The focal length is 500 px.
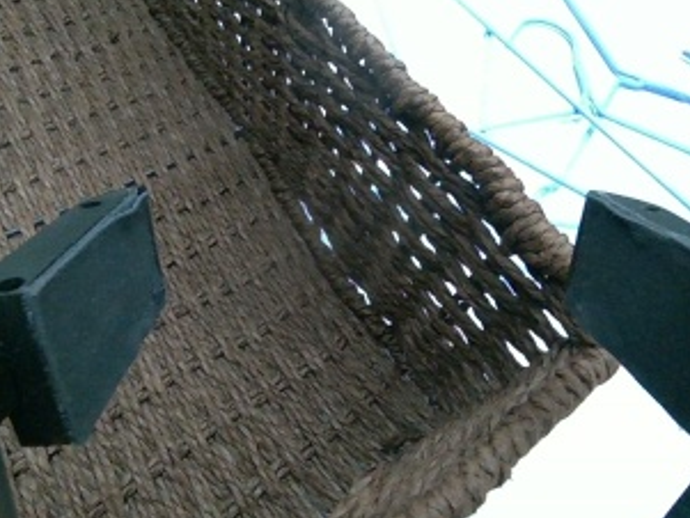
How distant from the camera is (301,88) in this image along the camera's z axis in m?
0.195

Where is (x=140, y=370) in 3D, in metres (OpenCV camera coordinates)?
(-0.084, 0.046, 0.202)

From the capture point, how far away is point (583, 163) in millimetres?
319

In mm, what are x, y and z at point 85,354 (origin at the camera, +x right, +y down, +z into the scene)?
(-38, 14, 73)

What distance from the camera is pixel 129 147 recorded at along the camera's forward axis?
0.845 ft

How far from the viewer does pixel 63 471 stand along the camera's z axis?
0.588 feet

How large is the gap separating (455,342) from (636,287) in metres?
0.102

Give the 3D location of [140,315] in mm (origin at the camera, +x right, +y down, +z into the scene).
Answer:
(-37, 10, 89)

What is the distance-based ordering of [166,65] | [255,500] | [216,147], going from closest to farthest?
[255,500], [216,147], [166,65]

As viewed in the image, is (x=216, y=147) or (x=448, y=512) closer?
(x=448, y=512)

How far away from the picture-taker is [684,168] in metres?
0.334

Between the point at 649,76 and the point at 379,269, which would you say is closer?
the point at 379,269

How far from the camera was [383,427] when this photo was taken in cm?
20.8

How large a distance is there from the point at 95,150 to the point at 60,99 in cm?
4.1

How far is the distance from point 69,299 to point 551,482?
8.40 inches

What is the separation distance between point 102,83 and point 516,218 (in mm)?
249

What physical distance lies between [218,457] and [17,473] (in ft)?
0.234

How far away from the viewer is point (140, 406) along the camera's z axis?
0.195 meters

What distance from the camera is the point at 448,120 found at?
0.140 m

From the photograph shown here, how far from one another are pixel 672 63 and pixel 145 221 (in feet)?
1.478

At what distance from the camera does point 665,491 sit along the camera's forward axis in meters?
0.222

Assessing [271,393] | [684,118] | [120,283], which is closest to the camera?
[120,283]

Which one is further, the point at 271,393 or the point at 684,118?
the point at 684,118
